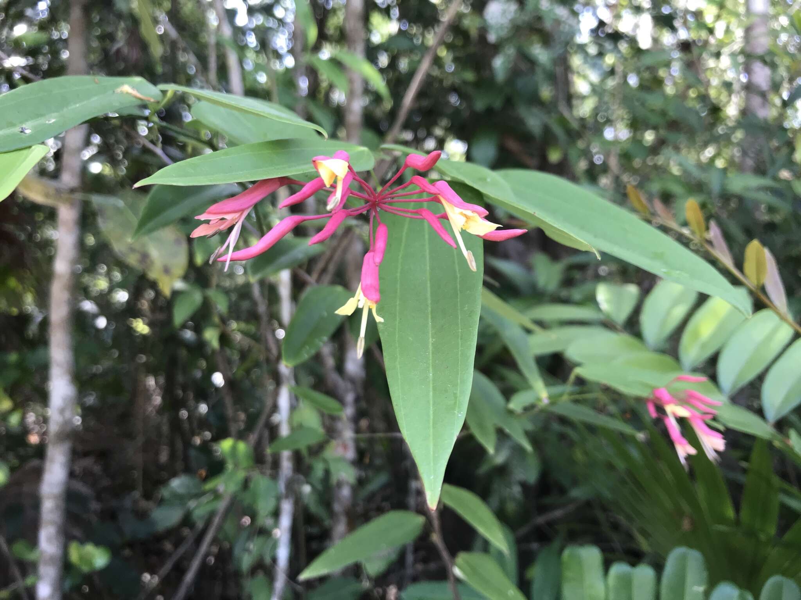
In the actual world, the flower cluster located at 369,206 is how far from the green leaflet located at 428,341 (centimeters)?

From the flower cluster located at 369,206 to the green leaflet located at 428,341 it is 5.3 cm.

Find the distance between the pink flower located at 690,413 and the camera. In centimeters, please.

Measured from the camera, the pink flower located at 690,413 is 31.7 cm away.

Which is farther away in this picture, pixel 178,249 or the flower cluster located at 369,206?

In terms of distance to the camera, between pixel 178,249 and the flower cluster located at 369,206 the larger belongs to pixel 178,249.

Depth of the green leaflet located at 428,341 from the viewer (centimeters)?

The green leaflet located at 428,341 sits 18.6 cm from the camera.

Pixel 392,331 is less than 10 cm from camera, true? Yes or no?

No.

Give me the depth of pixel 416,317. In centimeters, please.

Relative to the camera, pixel 416,317 sits at a depth of 19.2 cm.

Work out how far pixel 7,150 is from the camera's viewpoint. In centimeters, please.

The distance between the lens and pixel 7,150 is 18.7 cm.

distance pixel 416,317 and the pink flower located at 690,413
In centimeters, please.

In the real scene, pixel 416,317 and the pink flower located at 690,413 are separated by 20.5 cm, point to point.

